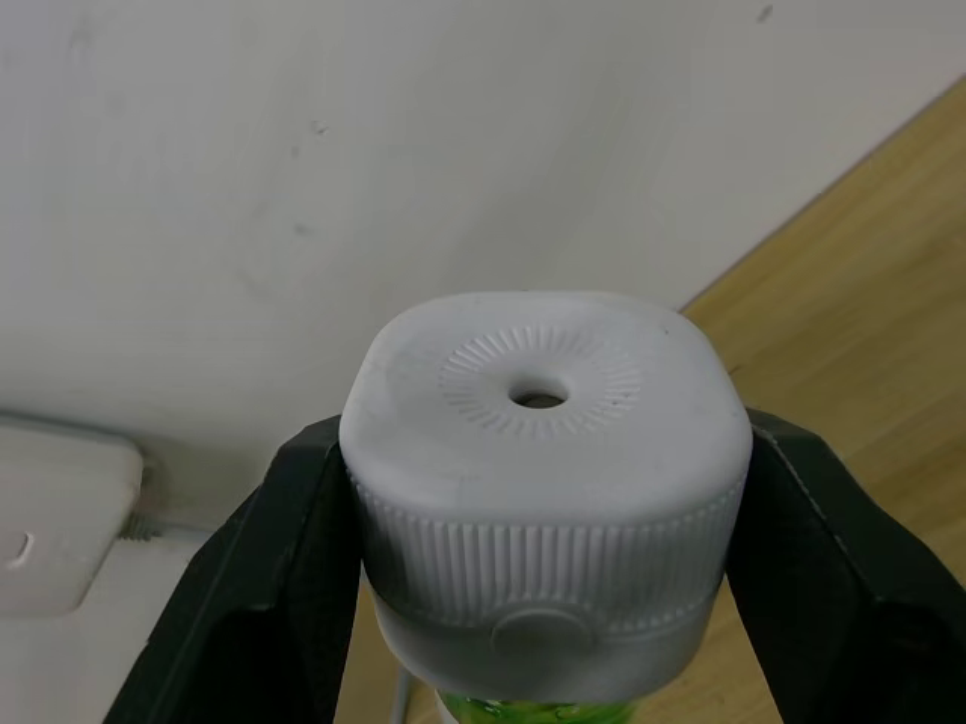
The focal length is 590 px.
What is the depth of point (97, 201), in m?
0.178
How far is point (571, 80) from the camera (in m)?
0.190
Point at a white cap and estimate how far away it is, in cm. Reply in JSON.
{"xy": [548, 542], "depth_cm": 6.6}
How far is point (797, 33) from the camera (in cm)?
19.9
